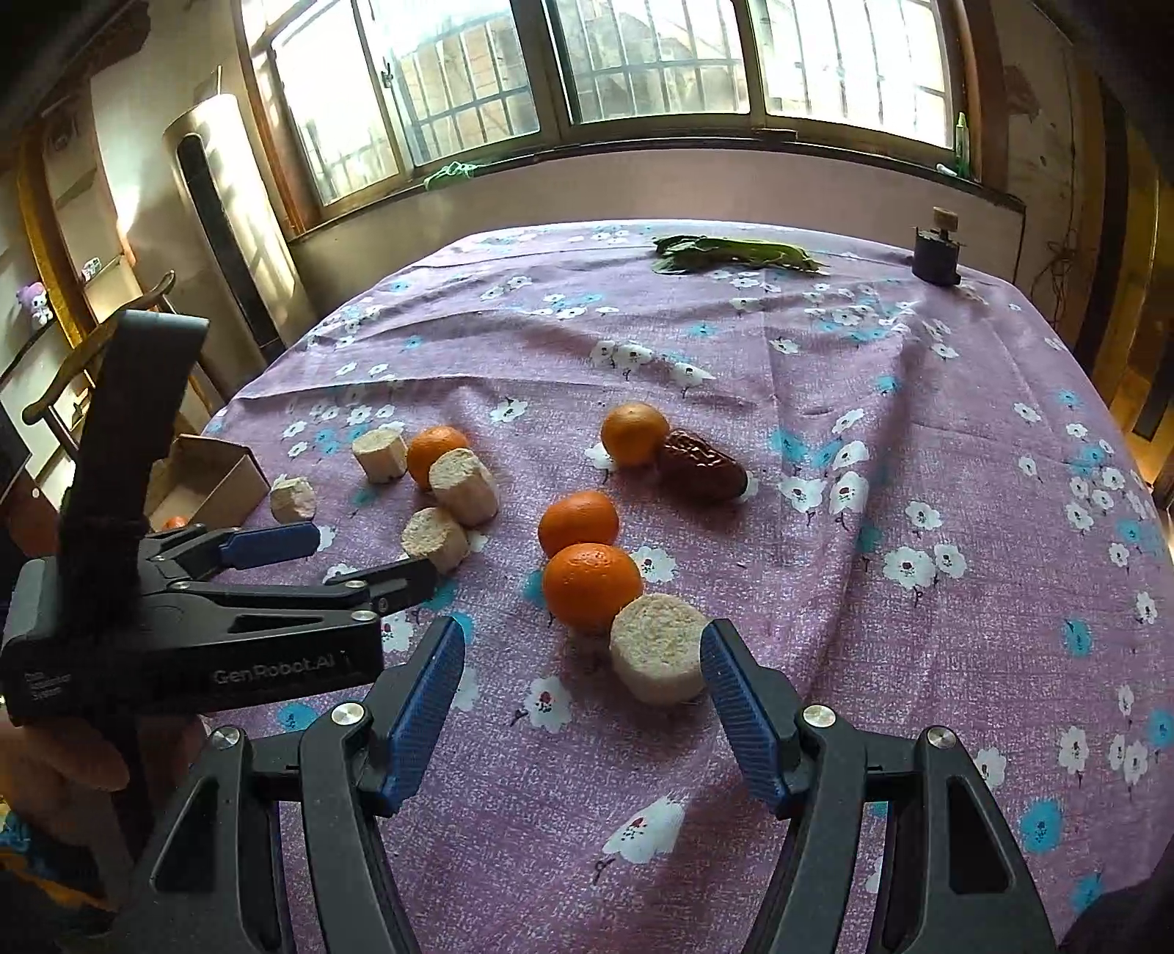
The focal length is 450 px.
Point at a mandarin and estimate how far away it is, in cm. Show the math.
Location: (434, 442)
Edge pixels: (410, 475), (453, 428)
Size in pixels = √((453 - 410)² + (475 - 428)²) = 64 px
True size ≈ 3.5 cm
Distance = focal length · true size / size in pixels = 450 · 3.5 / 64 = 24.6 cm
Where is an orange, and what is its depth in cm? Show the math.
Location: (580, 518)
Edge pixels: (538, 530), (616, 513)
Size in pixels = √((616 - 538)² + (530 - 513)²) = 80 px
True size ≈ 3.3 cm
Distance = focal length · true size / size in pixels = 450 · 3.3 / 80 = 18.6 cm
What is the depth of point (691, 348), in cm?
29.9
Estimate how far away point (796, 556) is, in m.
0.171
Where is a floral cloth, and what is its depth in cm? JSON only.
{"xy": [943, 541], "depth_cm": 15.9}
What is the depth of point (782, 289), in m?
0.352
